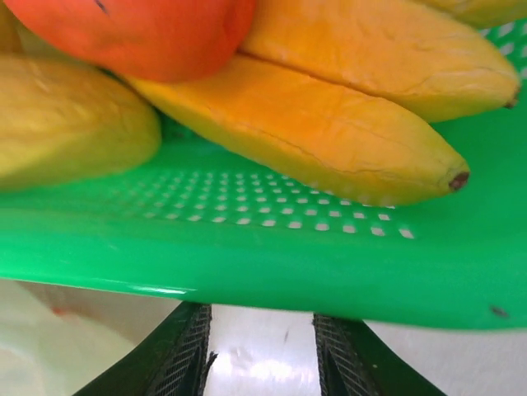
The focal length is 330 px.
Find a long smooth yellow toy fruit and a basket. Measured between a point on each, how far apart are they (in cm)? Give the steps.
Long smooth yellow toy fruit: pixel (347, 142), depth ≈ 10.3 cm
Basket: pixel (203, 245), depth ≈ 8.8 cm
Offset in the image plane ≈ 5.3 cm
Depth offset = 10.3 - 8.8 = 1.5 cm
Straight-line distance = √(offset in the image plane² + depth offset²) = √(5.3² + 1.5²) = 5.5 cm
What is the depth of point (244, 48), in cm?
11.4
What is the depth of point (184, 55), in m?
0.100
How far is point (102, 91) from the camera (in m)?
0.118
